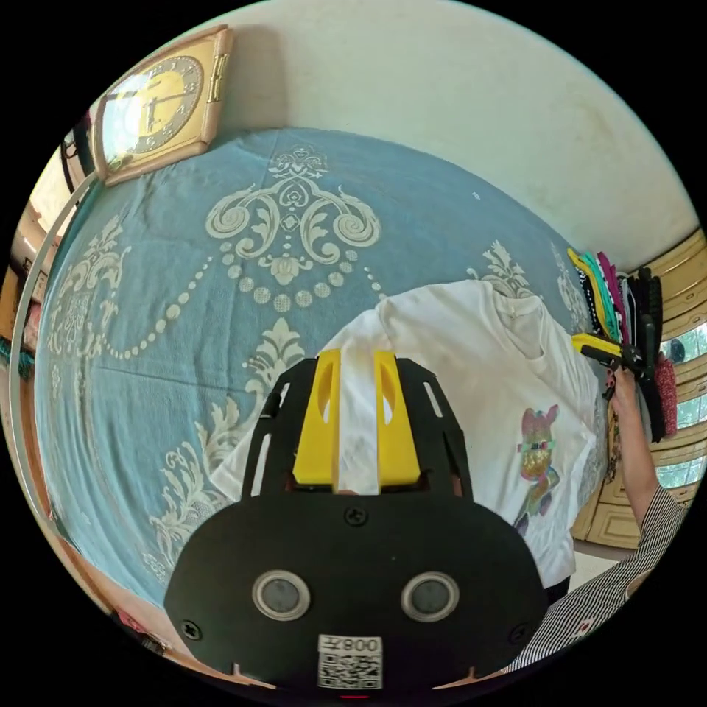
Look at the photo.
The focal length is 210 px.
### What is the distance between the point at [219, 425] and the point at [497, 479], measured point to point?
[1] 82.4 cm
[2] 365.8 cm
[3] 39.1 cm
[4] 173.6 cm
[3]

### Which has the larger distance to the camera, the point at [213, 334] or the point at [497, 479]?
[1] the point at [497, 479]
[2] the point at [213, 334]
[1]

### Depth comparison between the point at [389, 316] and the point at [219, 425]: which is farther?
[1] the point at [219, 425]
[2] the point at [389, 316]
[2]

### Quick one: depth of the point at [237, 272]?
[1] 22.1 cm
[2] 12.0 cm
[1]

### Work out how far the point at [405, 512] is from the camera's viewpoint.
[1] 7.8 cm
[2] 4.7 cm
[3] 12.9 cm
[2]

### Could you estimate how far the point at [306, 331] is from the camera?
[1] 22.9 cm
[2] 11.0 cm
[1]

